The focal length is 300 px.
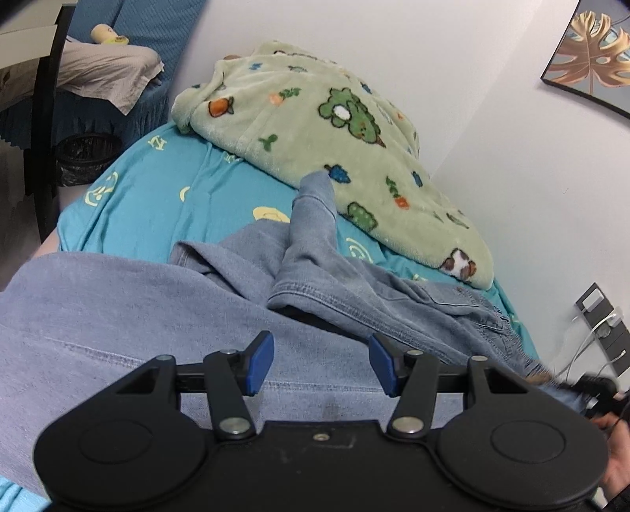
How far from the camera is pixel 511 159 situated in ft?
2.76

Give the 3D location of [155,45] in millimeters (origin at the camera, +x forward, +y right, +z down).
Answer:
(721, -566, -754)

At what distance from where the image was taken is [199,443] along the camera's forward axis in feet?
0.16

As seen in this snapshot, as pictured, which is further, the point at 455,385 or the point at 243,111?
the point at 243,111

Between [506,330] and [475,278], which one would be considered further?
[475,278]

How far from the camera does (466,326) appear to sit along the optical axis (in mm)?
421

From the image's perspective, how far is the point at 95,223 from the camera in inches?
10.87

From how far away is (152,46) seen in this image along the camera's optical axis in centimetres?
72.2

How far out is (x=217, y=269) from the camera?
0.27 metres

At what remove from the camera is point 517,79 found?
825 millimetres

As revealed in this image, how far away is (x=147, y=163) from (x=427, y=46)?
1.10 meters

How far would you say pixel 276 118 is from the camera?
55.3 centimetres

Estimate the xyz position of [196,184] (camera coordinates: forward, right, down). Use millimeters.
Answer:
(430, -188, -115)

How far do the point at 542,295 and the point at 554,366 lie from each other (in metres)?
0.20

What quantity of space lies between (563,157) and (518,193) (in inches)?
8.37

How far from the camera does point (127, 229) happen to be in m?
0.30

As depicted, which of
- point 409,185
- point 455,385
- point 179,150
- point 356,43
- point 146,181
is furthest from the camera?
point 356,43

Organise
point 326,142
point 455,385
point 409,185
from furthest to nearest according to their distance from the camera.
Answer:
1. point 409,185
2. point 326,142
3. point 455,385

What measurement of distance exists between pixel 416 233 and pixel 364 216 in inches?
4.90

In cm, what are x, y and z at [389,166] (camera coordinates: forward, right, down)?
(63.9, 16.9, -20.8)

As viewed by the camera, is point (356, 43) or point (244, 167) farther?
point (356, 43)

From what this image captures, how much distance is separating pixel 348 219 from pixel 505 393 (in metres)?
0.50

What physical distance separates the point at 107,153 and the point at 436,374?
35.05 inches
